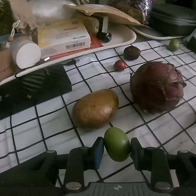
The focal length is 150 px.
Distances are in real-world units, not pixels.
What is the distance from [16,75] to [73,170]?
0.24 m

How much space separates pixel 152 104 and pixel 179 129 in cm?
6.5

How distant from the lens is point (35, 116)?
0.22m

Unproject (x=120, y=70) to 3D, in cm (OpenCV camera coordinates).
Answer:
(4.0, -5.1, 27.6)

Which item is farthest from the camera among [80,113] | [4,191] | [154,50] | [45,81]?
[154,50]

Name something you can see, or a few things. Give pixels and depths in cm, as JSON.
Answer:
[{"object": "small smooth green fruit", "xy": [116, 144], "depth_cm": 13.9}]

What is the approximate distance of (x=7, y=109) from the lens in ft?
0.70

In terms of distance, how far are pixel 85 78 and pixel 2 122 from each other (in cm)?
16.3

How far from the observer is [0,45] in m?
0.25

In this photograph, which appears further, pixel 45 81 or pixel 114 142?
pixel 45 81

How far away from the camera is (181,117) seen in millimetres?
213

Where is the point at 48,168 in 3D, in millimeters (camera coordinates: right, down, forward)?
(-29, 39, 75)

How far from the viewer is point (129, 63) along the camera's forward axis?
29.7 cm

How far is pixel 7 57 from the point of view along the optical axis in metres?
0.24

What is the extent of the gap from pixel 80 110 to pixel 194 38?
373mm

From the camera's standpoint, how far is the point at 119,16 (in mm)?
288

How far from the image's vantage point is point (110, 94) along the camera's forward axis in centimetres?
20.4

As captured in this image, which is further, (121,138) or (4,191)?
(121,138)
